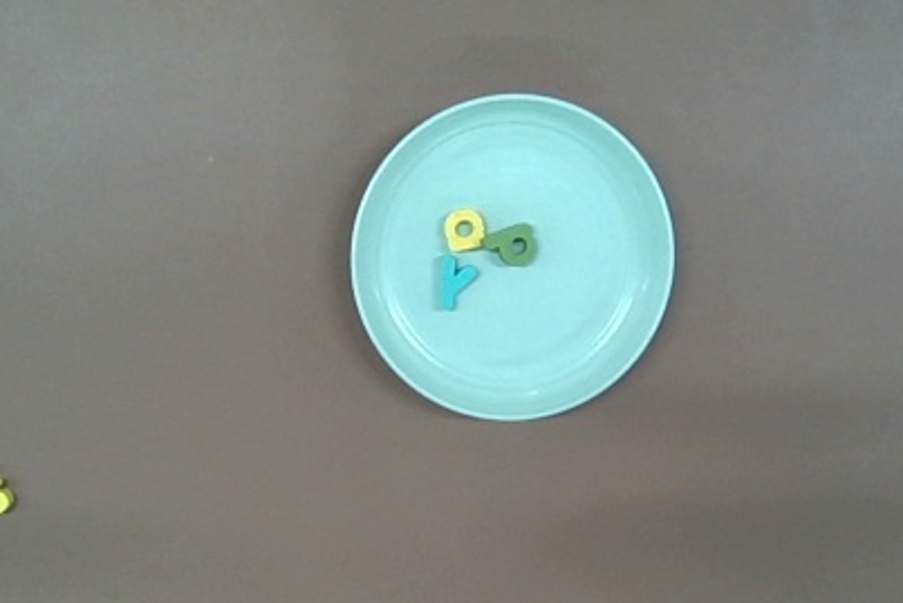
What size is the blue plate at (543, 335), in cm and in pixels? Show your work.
Real size ≈ 20.0 cm
Opposite edges: (513, 95), (513, 420)
Apparent size = 420 − 95 = 325 px
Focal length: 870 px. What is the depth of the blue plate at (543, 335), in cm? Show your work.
Distance = focal length × real size ÷ apparent size = 870 × 20.0 ÷ 325 = 53.5 cm
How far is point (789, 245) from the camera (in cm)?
55.8
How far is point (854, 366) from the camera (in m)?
0.576
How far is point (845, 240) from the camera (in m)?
0.558
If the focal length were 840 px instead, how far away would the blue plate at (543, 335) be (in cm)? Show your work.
Distance = focal length × real size ÷ apparent size = 840 × 20.0 ÷ 325 = 51.7 cm
